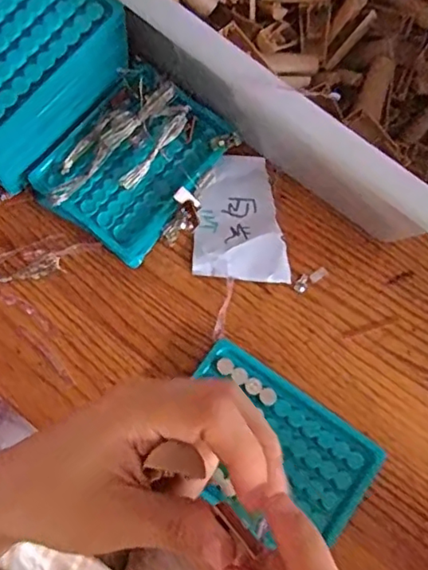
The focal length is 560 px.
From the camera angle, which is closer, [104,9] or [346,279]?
[104,9]

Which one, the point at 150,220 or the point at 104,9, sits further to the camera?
the point at 150,220

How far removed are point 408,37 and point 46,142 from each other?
0.263m

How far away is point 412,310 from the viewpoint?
0.428 metres

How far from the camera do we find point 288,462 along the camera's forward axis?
38.3 cm

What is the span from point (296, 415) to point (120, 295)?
149 mm

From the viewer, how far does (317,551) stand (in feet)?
0.574

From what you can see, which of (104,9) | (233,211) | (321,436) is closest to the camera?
(104,9)

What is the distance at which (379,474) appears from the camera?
0.401 meters

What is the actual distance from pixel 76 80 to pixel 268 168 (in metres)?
0.161

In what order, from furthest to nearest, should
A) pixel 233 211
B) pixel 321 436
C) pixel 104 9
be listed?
pixel 233 211
pixel 321 436
pixel 104 9

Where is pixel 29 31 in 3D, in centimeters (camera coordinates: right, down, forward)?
(-11.9, -16.3, 34.9)

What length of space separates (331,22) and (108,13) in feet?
0.511

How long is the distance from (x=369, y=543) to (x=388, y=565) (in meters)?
0.017

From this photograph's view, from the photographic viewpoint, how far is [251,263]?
42.1cm

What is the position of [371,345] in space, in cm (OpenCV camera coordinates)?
(11.0, 4.3, 41.9)

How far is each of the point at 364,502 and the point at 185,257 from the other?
8.20 inches

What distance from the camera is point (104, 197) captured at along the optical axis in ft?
1.319

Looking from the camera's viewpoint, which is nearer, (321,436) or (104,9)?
(104,9)

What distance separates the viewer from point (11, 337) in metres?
0.393

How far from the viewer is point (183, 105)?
0.415m

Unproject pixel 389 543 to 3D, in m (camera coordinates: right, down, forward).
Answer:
(0.114, 0.171, 0.391)

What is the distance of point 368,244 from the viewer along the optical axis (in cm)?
43.7
